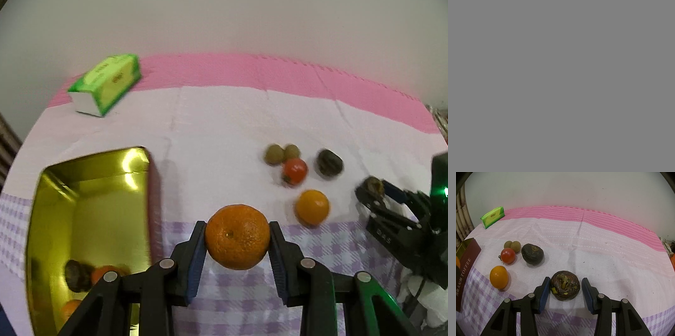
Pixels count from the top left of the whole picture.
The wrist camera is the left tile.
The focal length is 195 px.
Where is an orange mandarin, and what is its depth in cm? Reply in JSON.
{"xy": [237, 242], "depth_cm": 9.6}
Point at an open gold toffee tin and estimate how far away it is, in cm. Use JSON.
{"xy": [81, 215], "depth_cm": 18.3}
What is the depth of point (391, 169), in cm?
25.7
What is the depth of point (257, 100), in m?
0.310
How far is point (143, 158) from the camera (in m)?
0.194
